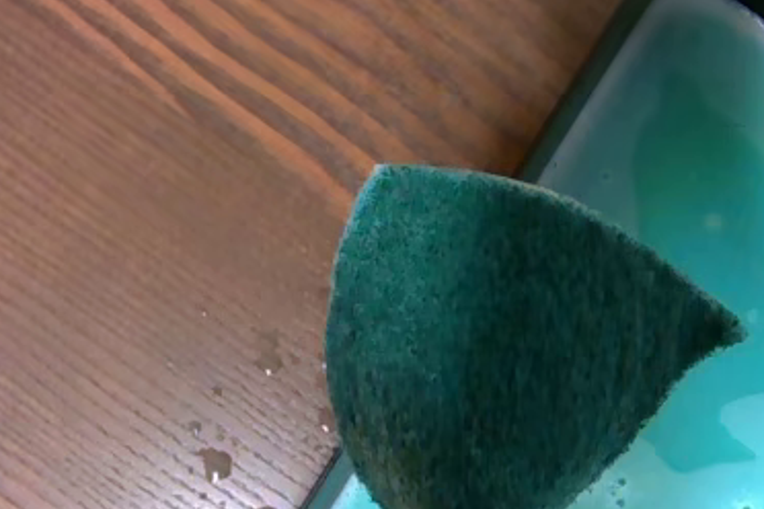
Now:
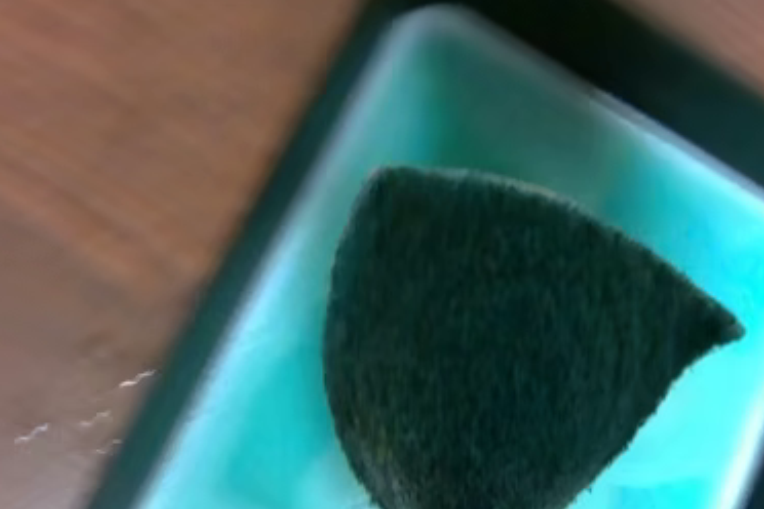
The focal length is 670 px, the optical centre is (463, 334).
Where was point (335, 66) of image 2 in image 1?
[579, 41]
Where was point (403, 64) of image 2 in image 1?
[647, 42]
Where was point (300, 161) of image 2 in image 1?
[538, 134]
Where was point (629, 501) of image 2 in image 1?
out of view
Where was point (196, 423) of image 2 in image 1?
hidden
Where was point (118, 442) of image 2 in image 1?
hidden
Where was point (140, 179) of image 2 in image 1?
[383, 142]
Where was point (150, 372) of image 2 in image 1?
hidden
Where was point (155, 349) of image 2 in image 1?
hidden
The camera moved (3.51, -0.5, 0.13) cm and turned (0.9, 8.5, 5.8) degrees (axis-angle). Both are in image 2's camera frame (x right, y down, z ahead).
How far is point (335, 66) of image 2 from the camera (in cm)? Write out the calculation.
In image 1: (579, 41)
Lens distortion: small
Without the rotation = (579, 41) rotated by (-0.9, -8.5, -5.8) degrees = (449, 52)
Shift in x = 449 - 335 = 114 px
Pixels from centre = 449 - 463 = -14 px
Depth = (focal length · move right - pixels from centre · move ahead) / shift = (670 · 3.51 - (-14) · 0.13) / 114 = (2351.7 - (-1.82)) / 114 = 2353.52 / 114 = 20.6 cm
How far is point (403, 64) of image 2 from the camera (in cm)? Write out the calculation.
In image 1: (647, 42)
Lens distortion: small
Without the rotation = (647, 42) rotated by (-0.9, -8.5, -5.8) degrees = (514, 50)
Shift in x = 514 - 403 = 111 px
Pixels from centre = 514 - 463 = 51 px
Depth = (focal length · move right - pixels from centre · move ahead) / shift = (670 · 3.51 - 51 · 0.13) / 111 = (2351.7 - 6.63) / 111 = 2345.07 / 111 = 21.1 cm
